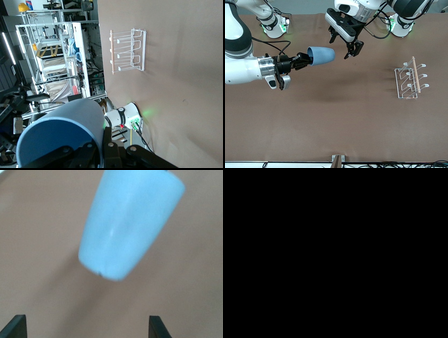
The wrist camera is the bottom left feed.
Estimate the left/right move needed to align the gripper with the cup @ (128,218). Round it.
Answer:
Estimate: 2 in to the right.
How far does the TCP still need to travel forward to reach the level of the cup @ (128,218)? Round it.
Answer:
Roughly 4 in ahead of the tips.
